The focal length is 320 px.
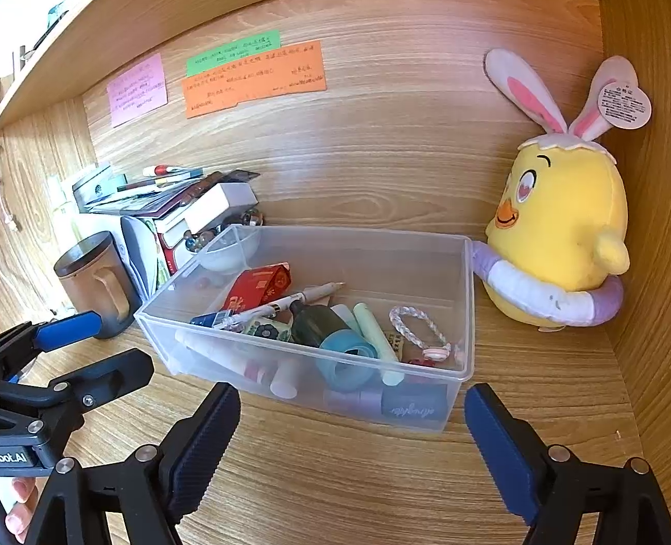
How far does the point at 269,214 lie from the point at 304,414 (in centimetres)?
29.1

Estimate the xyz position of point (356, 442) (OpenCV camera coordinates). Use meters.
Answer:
(0.014, 0.118, 0.199)

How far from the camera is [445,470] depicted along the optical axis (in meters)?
0.170

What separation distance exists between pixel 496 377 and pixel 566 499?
20.2cm

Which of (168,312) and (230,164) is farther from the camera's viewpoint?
(230,164)

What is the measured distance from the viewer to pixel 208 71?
338 millimetres

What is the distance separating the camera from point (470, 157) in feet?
1.049

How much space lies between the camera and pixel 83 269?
278 mm

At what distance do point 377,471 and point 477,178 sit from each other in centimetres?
31.5

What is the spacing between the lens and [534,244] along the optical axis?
0.681ft

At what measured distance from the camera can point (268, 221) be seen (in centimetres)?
44.1

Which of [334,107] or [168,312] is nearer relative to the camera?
[168,312]

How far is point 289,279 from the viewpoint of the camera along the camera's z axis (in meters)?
0.344

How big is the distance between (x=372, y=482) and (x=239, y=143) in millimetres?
409

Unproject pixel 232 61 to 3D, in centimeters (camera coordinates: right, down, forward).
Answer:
(-13.2, -27.1, 32.5)

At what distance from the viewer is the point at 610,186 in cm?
16.4

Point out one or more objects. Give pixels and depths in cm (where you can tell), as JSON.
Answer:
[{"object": "white pen", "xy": [285, 300], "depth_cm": 29.3}, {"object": "clear plastic bin", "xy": [465, 293]}, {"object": "dark green bottle", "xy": [321, 323], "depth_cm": 23.2}, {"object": "yellow chick plush", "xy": [563, 236], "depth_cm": 18.9}]

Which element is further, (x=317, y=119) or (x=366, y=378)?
(x=317, y=119)
